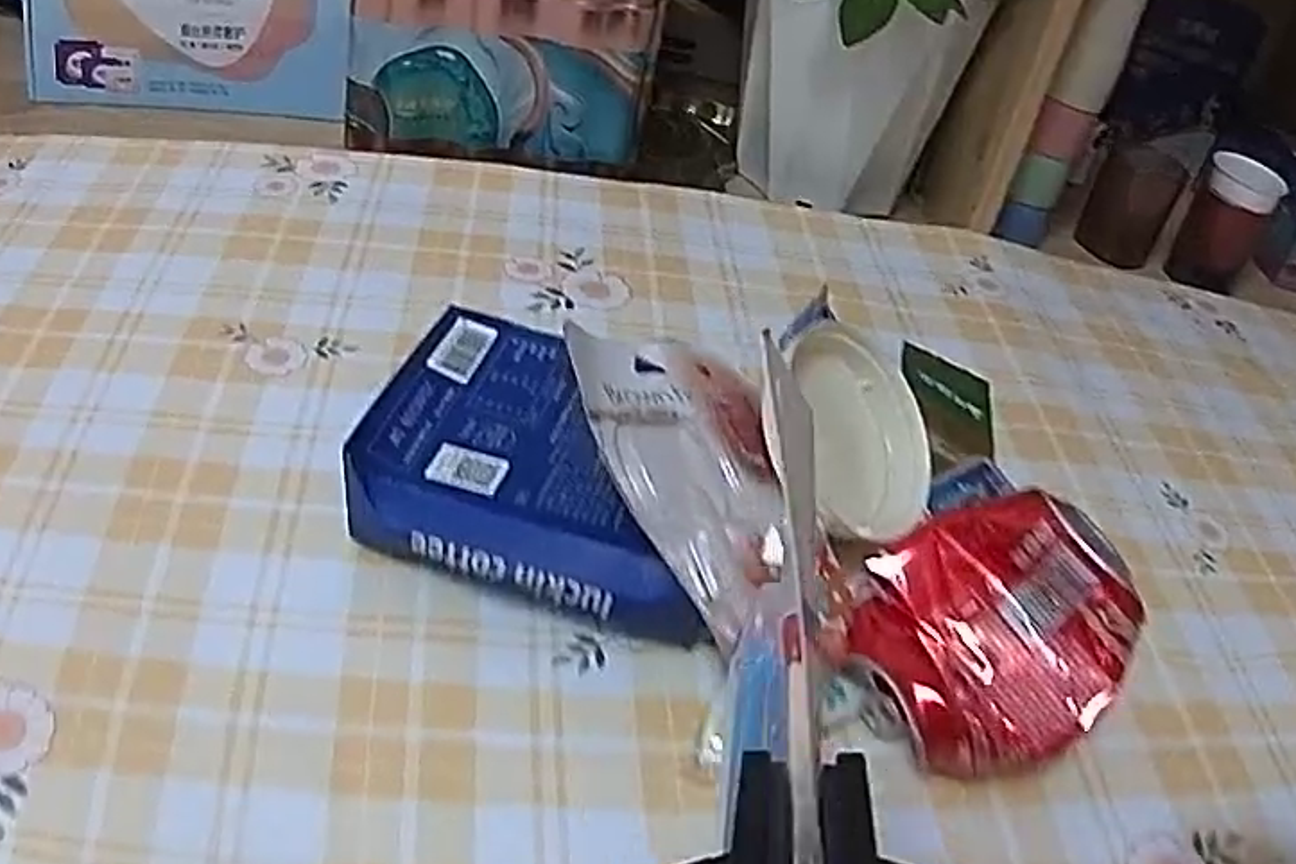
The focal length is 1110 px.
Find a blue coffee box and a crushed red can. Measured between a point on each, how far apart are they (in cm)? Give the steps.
Blue coffee box: at (477, 475), depth ≈ 39.8 cm
Crushed red can: at (1004, 621), depth ≈ 39.7 cm
Gap in the image plane ≈ 20.1 cm
Depth gap = 39.8 - 39.7 = 0.1 cm
Straight-line distance = sqrt(gap in the image plane^2 + depth gap^2) = sqrt(20.1^2 + 0.1^2) = 20.1 cm
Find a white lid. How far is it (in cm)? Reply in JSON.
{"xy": [1244, 183], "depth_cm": 81.1}
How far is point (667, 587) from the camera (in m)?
0.388
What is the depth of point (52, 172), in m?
0.538
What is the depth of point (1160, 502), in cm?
57.6
